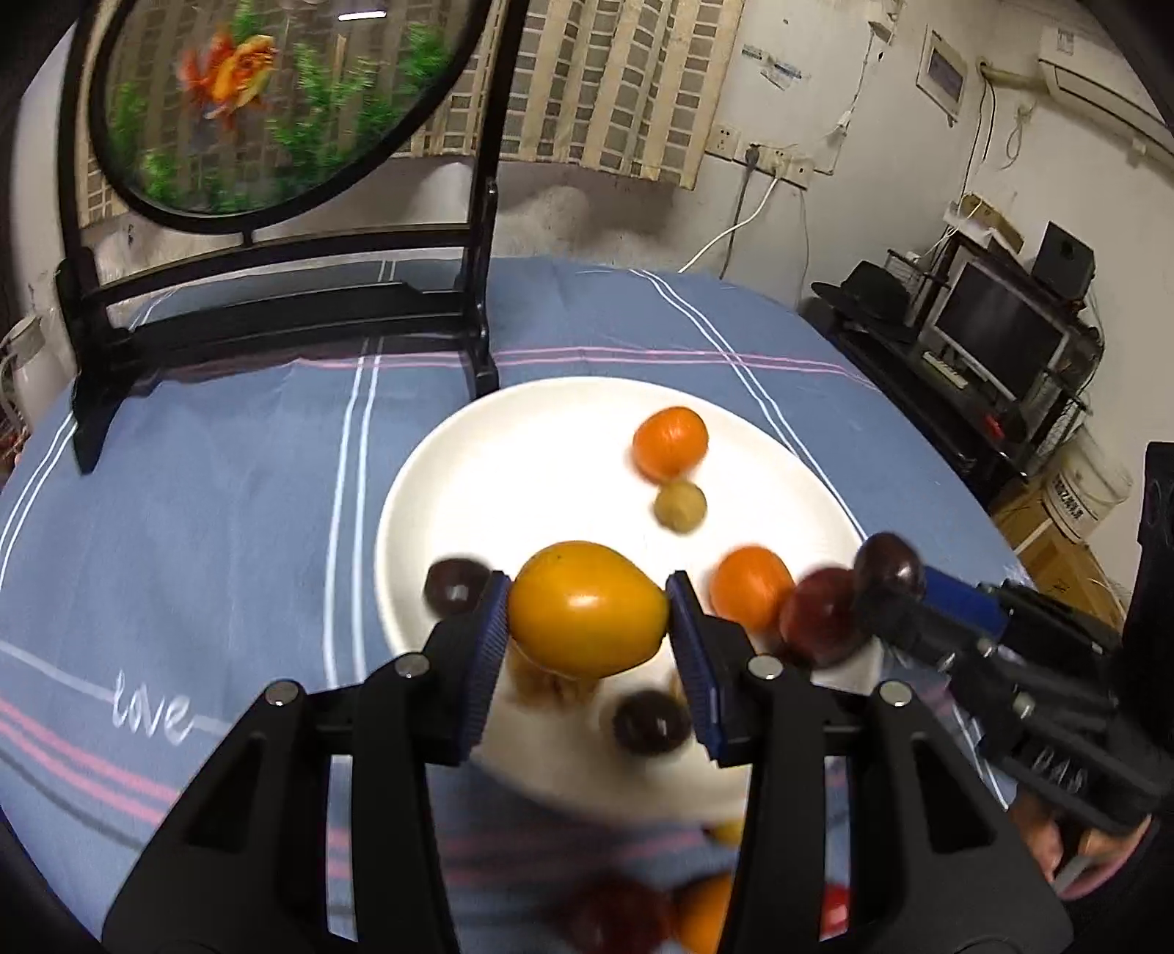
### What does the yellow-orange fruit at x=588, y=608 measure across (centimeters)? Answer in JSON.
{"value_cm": 4.1}

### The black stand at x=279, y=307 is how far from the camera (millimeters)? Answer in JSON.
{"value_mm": 257}

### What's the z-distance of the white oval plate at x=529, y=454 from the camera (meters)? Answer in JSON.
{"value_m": 0.256}

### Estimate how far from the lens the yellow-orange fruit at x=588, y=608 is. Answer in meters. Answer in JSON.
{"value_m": 0.101}

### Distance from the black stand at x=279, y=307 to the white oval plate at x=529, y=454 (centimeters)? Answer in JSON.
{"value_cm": 21.8}

